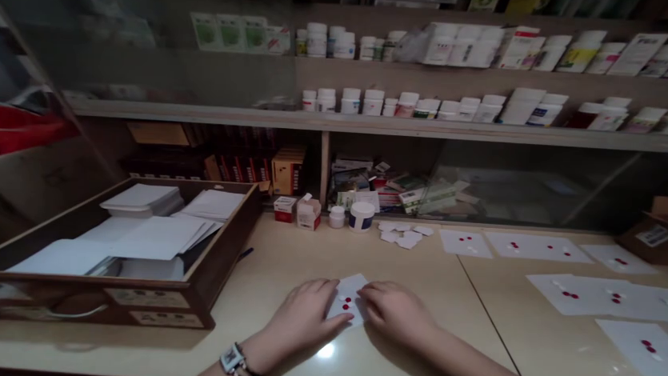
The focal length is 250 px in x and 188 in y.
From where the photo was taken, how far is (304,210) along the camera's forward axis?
0.552 m

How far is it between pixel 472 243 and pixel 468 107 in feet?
1.266

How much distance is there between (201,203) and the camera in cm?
54.6

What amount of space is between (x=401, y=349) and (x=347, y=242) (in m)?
0.271

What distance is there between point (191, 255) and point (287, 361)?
0.244m

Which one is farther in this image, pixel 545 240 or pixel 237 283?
pixel 545 240

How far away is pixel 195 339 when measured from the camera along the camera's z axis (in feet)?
1.129

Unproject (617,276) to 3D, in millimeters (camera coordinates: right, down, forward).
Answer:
(586, 245, 511)

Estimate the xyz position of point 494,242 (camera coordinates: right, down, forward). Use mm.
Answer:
(371, 170, 577)

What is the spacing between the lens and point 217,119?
19.03 inches

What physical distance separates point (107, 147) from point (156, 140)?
99 millimetres

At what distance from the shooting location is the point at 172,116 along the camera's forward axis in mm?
486

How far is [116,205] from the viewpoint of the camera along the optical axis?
20.21 inches

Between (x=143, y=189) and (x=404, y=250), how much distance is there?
603 millimetres

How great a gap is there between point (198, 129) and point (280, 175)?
26.4cm

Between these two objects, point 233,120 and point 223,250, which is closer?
point 223,250

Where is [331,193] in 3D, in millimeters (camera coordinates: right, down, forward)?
(-8, 22, 699)

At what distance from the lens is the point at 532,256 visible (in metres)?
0.549

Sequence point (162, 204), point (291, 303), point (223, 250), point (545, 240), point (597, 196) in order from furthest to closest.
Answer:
point (597, 196) → point (545, 240) → point (162, 204) → point (223, 250) → point (291, 303)

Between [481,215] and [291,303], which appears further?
[481,215]

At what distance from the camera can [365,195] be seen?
0.665 m

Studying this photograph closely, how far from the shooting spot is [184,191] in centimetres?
59.8

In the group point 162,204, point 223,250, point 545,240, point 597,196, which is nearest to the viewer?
point 223,250
